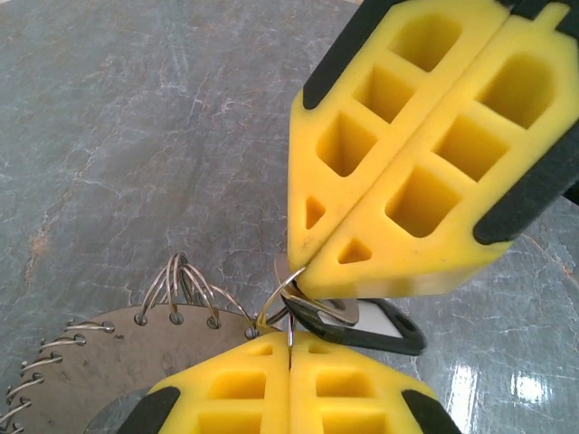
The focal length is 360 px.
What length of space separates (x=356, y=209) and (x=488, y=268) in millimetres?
231

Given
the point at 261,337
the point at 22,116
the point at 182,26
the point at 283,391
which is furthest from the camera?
the point at 182,26

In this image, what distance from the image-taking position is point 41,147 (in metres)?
0.297

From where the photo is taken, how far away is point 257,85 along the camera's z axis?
15.19 inches

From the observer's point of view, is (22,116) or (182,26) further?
(182,26)

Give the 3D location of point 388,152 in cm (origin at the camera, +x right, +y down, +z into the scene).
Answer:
(2.0, -1.2, 6.7)

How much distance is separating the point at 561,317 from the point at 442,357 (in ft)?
0.306

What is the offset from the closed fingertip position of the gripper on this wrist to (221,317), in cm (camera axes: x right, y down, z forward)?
(-2.0, -0.6, 0.9)

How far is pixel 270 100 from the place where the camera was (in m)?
0.368

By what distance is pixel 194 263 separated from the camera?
238 mm

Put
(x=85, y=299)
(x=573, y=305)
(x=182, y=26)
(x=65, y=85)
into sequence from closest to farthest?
(x=85, y=299)
(x=573, y=305)
(x=65, y=85)
(x=182, y=26)

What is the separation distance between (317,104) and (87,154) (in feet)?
0.932

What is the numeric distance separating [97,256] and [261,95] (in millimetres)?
230

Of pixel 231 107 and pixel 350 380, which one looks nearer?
pixel 350 380

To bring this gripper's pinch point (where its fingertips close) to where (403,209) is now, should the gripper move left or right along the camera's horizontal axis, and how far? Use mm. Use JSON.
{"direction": "right", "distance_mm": 24}

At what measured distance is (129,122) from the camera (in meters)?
0.328

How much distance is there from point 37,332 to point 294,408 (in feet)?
0.671

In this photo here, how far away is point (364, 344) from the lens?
8.7 centimetres

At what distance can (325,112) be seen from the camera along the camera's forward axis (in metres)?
0.073

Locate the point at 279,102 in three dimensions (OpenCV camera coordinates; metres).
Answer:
(-0.006, -0.119, 0.368)

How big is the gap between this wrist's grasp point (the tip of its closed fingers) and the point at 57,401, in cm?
7.6

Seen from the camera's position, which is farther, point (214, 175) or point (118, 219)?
point (214, 175)

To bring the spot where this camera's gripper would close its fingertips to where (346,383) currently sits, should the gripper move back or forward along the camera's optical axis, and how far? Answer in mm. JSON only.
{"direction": "back", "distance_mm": 21}

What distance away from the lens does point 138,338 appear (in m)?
0.105

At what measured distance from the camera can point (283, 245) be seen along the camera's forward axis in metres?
0.253

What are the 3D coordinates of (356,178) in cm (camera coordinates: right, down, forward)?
(1.4, -0.8, 6.9)

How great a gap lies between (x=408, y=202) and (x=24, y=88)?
16.33 inches
